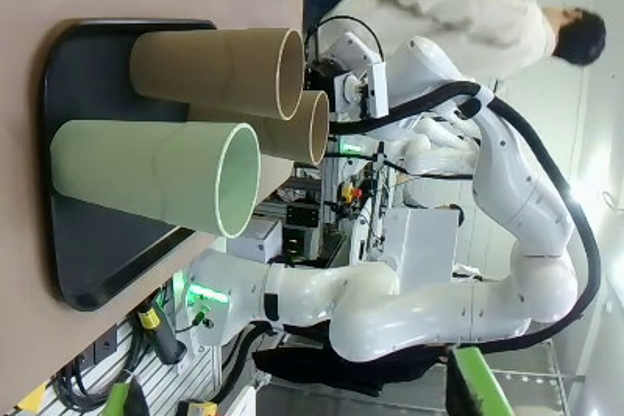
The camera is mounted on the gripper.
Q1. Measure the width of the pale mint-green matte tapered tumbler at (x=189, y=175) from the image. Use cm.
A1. Close to 7.1 cm.

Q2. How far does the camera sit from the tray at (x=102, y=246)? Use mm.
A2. 520 mm.

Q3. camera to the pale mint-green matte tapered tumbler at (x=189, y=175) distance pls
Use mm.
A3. Roughly 378 mm.

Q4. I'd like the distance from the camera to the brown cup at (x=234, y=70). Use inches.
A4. Somewhere near 18.9 in.

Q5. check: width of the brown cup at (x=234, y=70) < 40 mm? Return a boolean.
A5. False

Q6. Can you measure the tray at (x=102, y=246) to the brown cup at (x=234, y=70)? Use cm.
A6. Around 21.4 cm, point to point.

